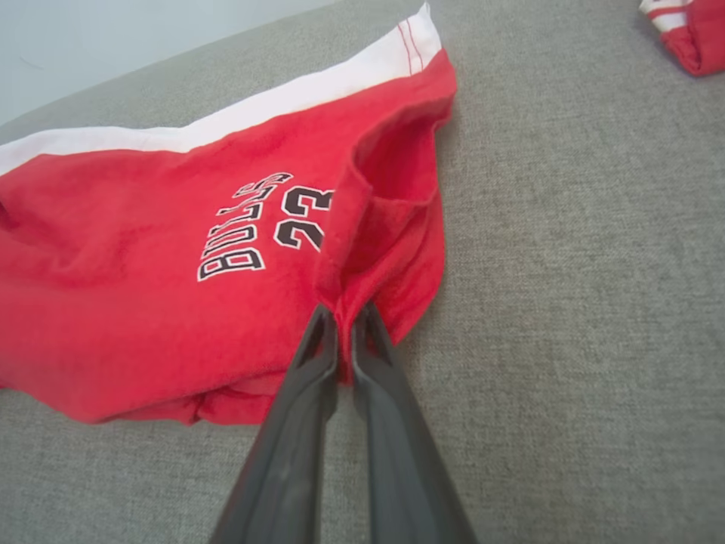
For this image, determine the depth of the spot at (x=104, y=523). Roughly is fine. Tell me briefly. About 11 centimeters from the camera.
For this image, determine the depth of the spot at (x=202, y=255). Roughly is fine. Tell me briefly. About 13 centimeters from the camera.
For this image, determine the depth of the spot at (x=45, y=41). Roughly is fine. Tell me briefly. About 49 centimeters from the camera.
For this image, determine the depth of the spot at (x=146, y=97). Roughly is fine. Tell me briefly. About 25 centimeters from the camera.
